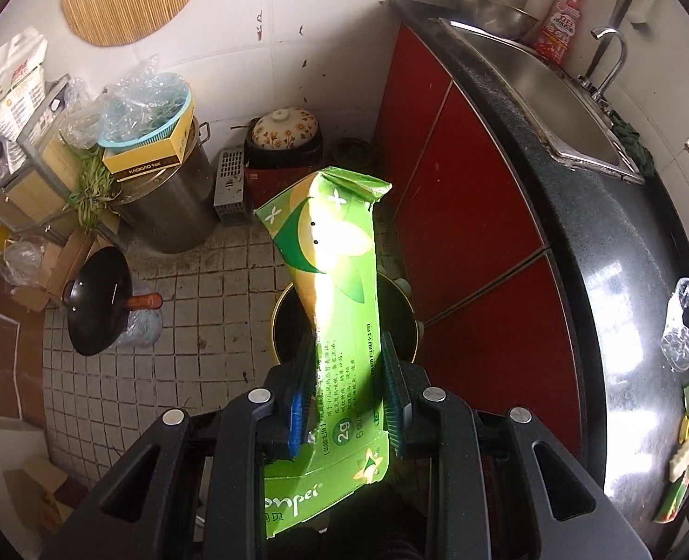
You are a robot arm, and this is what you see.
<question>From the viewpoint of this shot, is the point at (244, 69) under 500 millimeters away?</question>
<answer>No.</answer>
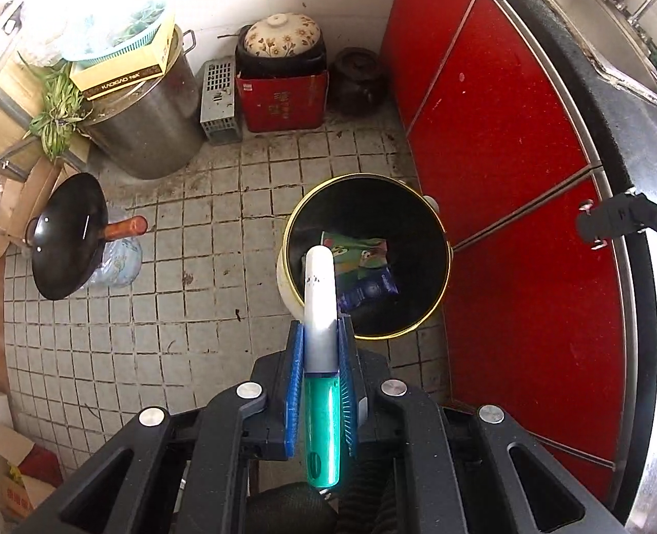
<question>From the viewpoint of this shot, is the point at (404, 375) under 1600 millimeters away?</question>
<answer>Yes.</answer>
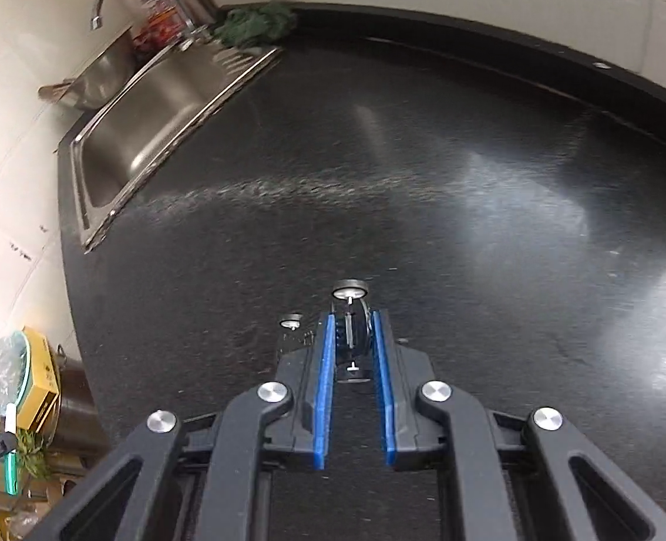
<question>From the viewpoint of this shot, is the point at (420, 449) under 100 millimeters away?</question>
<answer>Yes.</answer>
